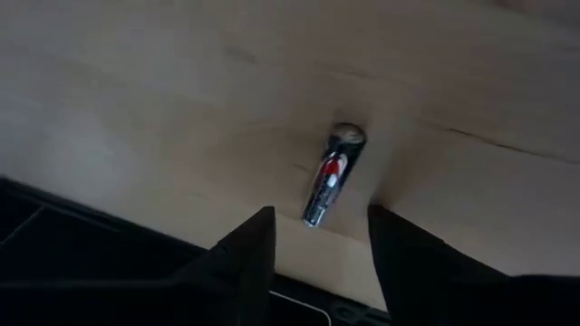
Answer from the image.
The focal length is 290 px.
From the camera, how far is the point at <227, 164> in centimeters? Roughly is fine. Just the number. Answer: 11
From the camera, how far is the point at <76, 116> in centimeters? Roughly is fine. Just the number. Answer: 12
From the camera, how far is the point at <176, 223> in centimeters? Roughly is fine. Just the number. Answer: 15
From the camera, how far is the point at <460, 231> in centimeters? Roughly is fine. Just the number. Answer: 10
From the camera, how far is the point at <303, 232> in centimeters? Roughly is fine. Just the number. Answer: 13
From the camera, how far is the point at <149, 98> in centimeters? Roughly is fine. Just the number. Answer: 10
Let me know whether the point at <363, 190> is farther from the camera than 6 cm. Answer: Yes.
